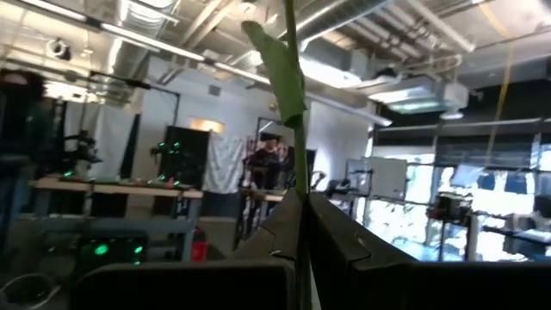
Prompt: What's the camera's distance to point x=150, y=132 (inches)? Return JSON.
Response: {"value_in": 158.0}

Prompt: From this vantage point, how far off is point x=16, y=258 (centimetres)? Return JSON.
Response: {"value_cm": 232.1}

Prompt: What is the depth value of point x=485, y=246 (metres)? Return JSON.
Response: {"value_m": 3.668}

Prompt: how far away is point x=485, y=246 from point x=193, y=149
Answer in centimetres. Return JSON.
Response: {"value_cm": 395.9}

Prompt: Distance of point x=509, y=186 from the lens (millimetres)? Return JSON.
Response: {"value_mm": 3808}

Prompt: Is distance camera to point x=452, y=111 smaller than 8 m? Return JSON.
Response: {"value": true}

